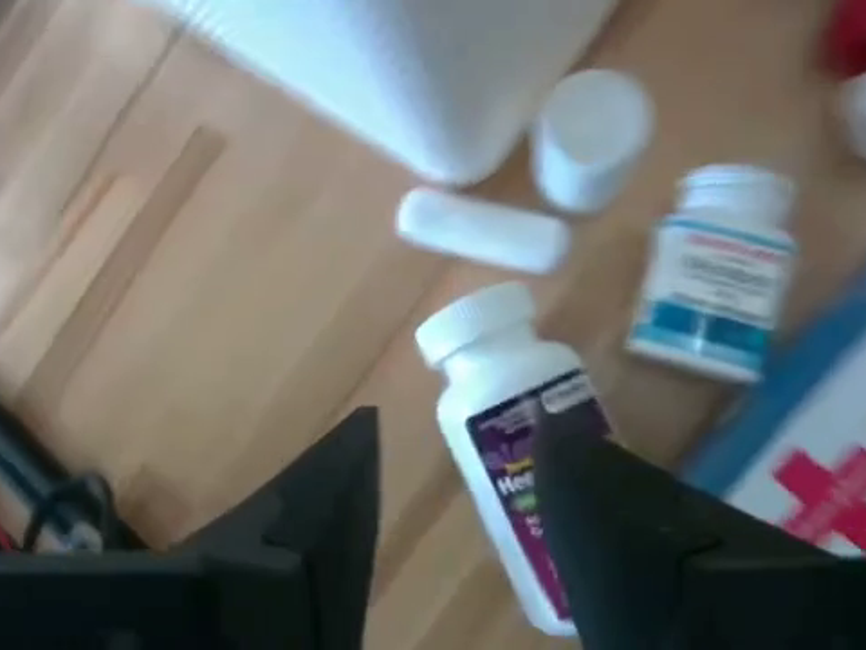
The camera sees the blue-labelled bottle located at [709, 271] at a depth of 22.8 cm.
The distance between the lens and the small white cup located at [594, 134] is 21.3 cm.
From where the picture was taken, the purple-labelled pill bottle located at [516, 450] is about 21.3 cm away.
